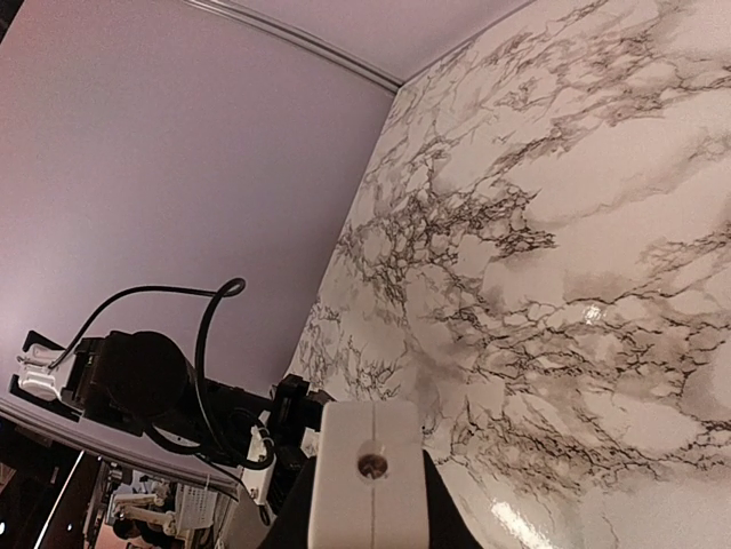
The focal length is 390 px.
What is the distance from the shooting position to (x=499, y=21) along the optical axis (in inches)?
18.05

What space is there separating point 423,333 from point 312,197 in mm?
500

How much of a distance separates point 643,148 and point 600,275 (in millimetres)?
91

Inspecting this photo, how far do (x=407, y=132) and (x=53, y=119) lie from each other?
73.4 centimetres

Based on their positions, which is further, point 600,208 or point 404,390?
point 404,390

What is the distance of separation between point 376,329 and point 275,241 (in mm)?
388

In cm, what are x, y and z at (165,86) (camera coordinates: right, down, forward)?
(-39.9, -38.5, 69.2)

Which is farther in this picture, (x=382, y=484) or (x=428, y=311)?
(x=428, y=311)

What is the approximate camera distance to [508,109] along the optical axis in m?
0.368

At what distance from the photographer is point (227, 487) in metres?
0.818

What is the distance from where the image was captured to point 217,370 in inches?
30.63

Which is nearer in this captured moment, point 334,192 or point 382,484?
point 382,484

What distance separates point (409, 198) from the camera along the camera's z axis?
524 millimetres

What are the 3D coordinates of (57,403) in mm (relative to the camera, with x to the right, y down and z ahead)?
(-404, 177, 404)

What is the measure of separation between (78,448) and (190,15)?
3.320ft

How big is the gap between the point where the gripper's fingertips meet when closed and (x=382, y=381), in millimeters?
331

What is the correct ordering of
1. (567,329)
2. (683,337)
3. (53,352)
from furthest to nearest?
(53,352), (567,329), (683,337)

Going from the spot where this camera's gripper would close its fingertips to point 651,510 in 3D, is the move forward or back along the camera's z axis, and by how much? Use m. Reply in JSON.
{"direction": "forward", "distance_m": 0.032}

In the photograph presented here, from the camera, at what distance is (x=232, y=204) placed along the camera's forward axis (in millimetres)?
758

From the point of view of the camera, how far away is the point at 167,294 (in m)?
0.731

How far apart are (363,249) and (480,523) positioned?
0.452 meters

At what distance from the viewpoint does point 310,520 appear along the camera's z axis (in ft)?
0.203

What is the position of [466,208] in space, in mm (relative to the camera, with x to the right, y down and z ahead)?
(111, -64, 385)

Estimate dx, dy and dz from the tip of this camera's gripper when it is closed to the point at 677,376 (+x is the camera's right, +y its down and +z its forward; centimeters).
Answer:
(15.6, 0.0, 5.0)

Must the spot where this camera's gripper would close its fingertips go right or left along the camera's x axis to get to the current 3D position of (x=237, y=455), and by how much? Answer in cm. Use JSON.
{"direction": "left", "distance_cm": 9.0}

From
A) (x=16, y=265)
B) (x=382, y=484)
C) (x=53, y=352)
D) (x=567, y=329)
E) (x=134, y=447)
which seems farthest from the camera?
(x=134, y=447)

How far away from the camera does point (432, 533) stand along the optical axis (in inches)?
2.32
